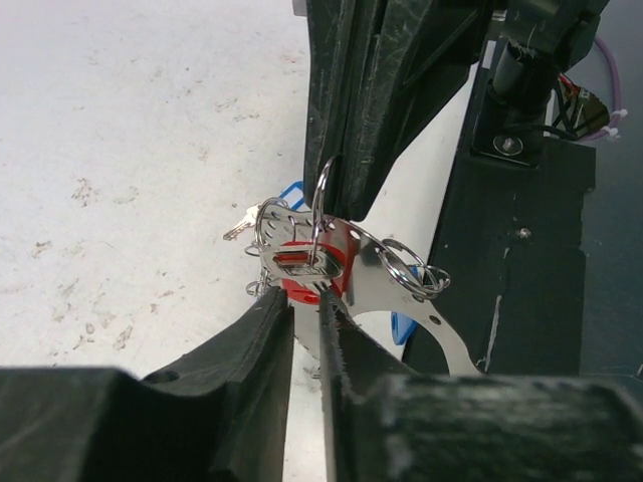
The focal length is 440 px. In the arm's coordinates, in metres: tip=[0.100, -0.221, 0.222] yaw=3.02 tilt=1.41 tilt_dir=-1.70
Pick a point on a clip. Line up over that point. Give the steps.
Clip: pixel (306, 263)
Spot straight below the gripper: (303, 298)
Offset right in the image ~ 0.002 m
Offset up in the image ~ 0.008 m
Image right, in the arm's axes = (cos(yaw), sin(yaw)) = (cos(3.02), sin(3.02)) = (-0.993, 0.121)
Image up, in the arm's axes = (-sin(yaw), cos(yaw)) = (-0.121, -0.993)
Move = offset right * image right + offset up * image up = 0.002 * (-0.993, 0.121) + 0.008 * (-0.121, -0.993) = (-0.003, -0.008) m
Goal = tip + move = (0.100, -0.221) + (-0.003, -0.008) = (0.097, -0.229) m
Length of the move = sqrt((-0.003)**2 + (-0.008)**2) = 0.009 m
Lined up before the move (within 0.02 m)? 0.009 < 0.02, so yes
